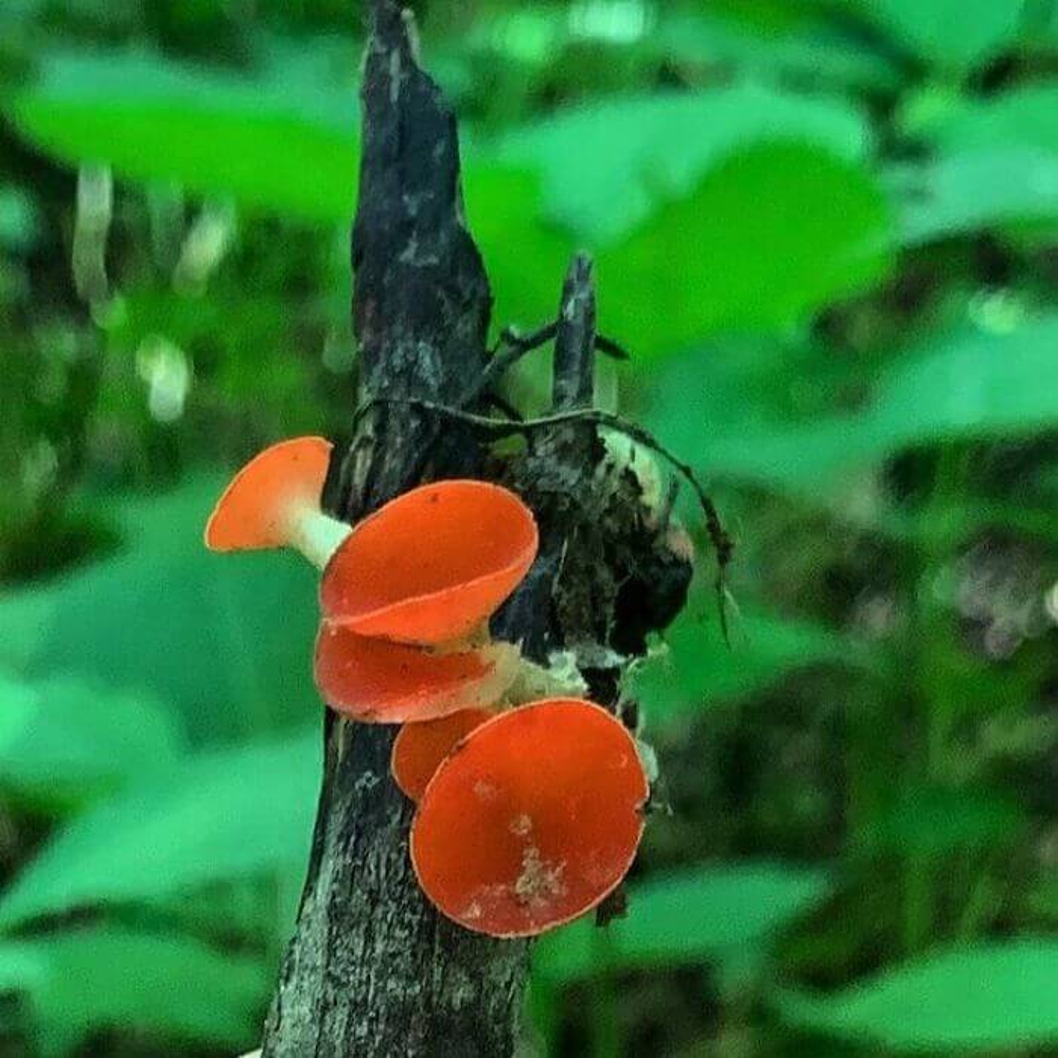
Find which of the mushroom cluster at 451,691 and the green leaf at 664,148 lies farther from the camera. green leaf
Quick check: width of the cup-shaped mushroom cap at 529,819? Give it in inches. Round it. 1
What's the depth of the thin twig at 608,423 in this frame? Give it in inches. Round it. 11
